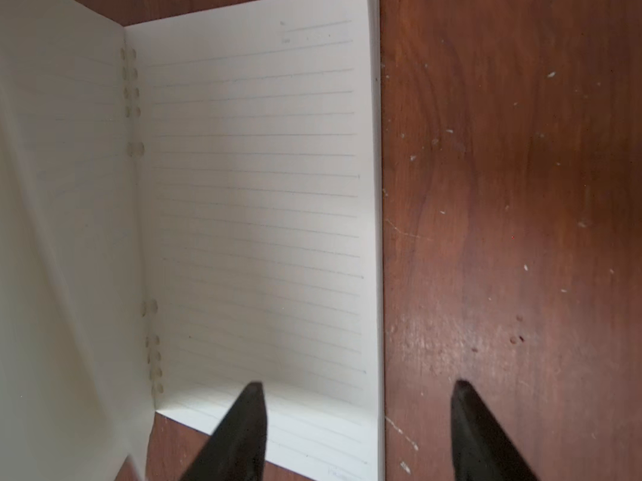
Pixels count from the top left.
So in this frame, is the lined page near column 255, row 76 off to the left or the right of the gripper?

Left.

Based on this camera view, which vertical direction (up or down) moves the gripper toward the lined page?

Up.

